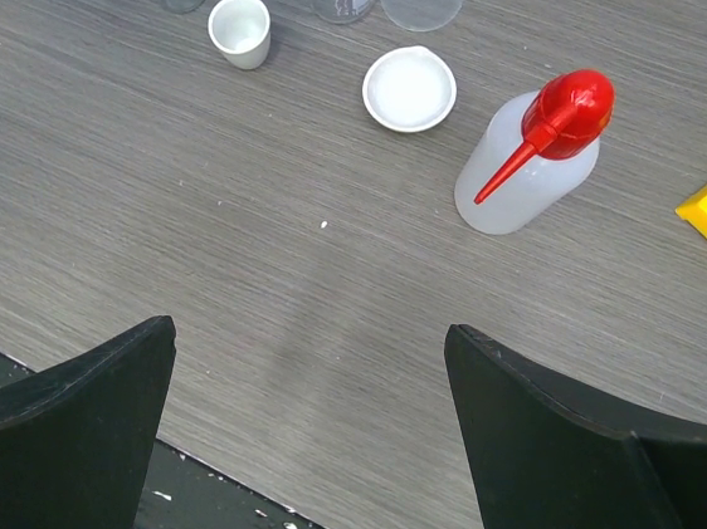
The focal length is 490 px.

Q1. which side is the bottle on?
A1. Right

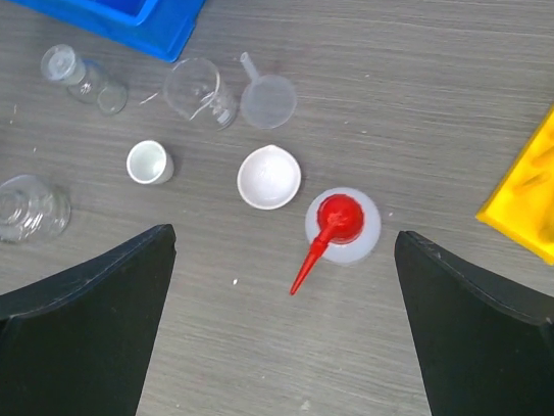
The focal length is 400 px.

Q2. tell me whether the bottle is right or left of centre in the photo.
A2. Left

